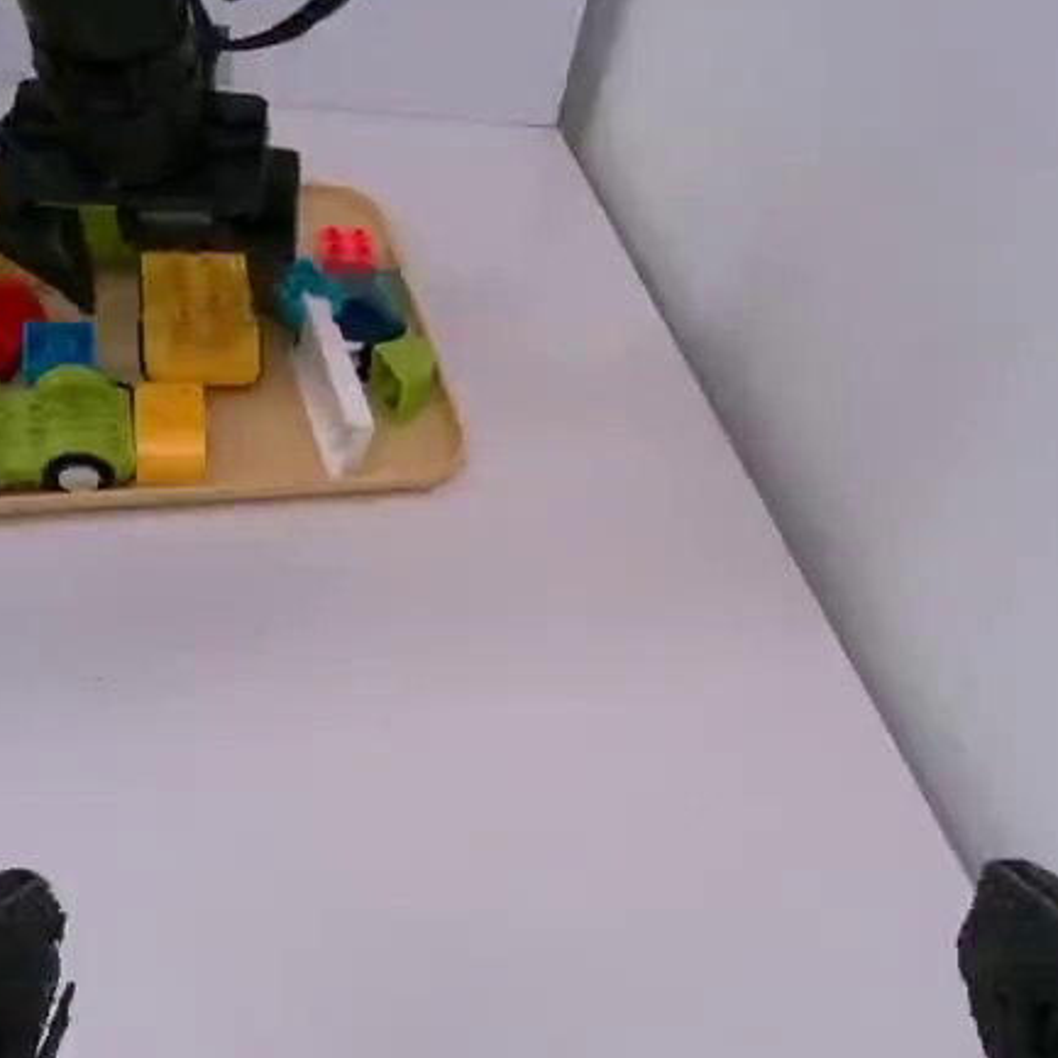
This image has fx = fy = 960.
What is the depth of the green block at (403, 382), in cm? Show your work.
Physical size ≈ 4.4 cm
Opposite edges: (403, 338), (403, 421)
Apparent size = 421 - 338 = 83 px
Depth = focal length · physical size / apparent size = 960 · 4.4 / 83 = 50.9 cm
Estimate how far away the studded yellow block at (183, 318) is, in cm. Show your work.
Physical size ≈ 5.4 cm
Opposite edges: (142, 318), (252, 318)
Apparent size = 252 - 142 = 110 px
Depth = focal length · physical size / apparent size = 960 · 5.4 / 110 = 47.1 cm
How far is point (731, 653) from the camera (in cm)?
47.0
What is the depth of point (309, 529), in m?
0.458
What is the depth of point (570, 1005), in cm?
34.5
